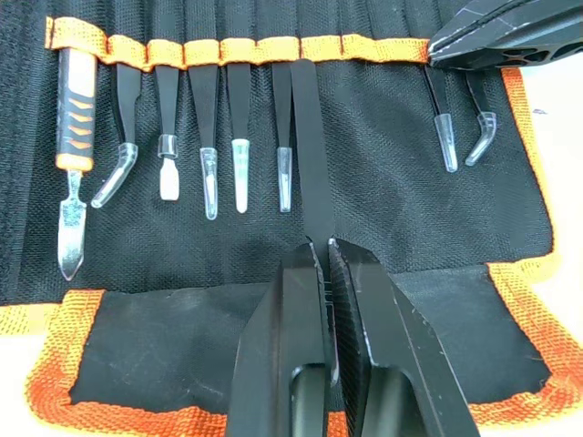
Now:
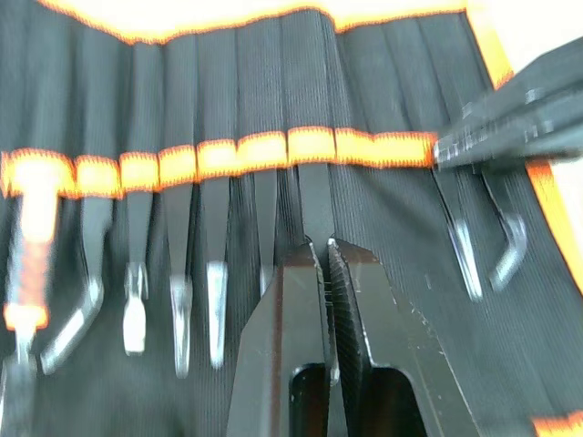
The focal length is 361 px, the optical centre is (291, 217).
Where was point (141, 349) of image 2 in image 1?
[176, 198]
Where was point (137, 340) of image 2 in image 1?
[172, 193]
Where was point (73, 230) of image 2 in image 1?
[107, 93]
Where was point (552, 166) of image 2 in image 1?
[522, 70]
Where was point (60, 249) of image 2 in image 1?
[99, 111]
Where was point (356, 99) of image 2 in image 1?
[361, 0]
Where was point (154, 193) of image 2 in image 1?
[180, 70]
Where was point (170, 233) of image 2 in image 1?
[197, 104]
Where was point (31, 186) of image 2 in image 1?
[73, 52]
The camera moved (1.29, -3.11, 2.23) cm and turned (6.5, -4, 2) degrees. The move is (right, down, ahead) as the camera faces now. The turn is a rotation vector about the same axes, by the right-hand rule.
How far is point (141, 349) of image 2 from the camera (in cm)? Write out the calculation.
In image 1: (176, 198)
Lens distortion: small
Without the rotation = (176, 198) rotated by (-6.5, 4, -2) degrees = (203, 242)
Disparity in y = 242 - 349 = -107 px
Pixels from centre = 242 - 217 = 25 px
Depth = (focal length * move down - pixels from centre * move ahead) / disparity = (361 * (-3.11) - 25 * 2.23) / (-107) = (-1122.71 - 55.75) / (-107) = -1178.46 / (-107) = 11.0 cm
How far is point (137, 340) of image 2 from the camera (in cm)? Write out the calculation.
In image 1: (172, 193)
Lens distortion: small
Without the rotation = (172, 193) rotated by (-6.5, 4, -2) degrees = (199, 238)
Disparity in y = 238 - 340 = -102 px
Pixels from centre = 238 - 217 = 21 px
Depth = (focal length * move down - pixels from centre * move ahead) / disparity = (361 * (-3.11) - 21 * 2.23) / (-102) = (-1122.71 - 46.83) / (-102) = -1169.54 / (-102) = 11.5 cm
